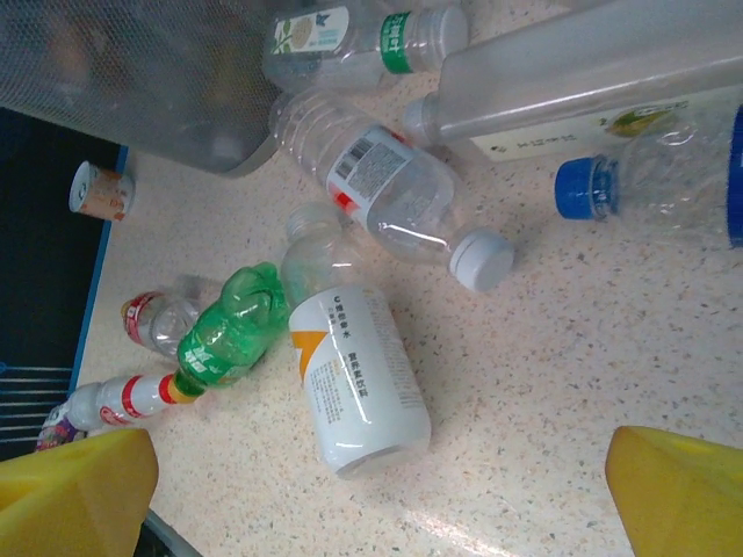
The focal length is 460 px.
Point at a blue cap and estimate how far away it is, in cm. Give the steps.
Position in the image: (574, 179)
Endpoints: (573, 218), (574, 160)
Size in pixels = √((574 − 573)² + (218 − 160)²) = 58 px
Real size ≈ 2.8 cm
Distance = focal length × real size / size in pixels = 460 × 2.8 / 58 = 22.2 cm
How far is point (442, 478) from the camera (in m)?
0.27
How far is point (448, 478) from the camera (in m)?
0.27
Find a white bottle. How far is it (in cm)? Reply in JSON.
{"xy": [369, 414], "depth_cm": 23.8}
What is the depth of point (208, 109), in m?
0.37
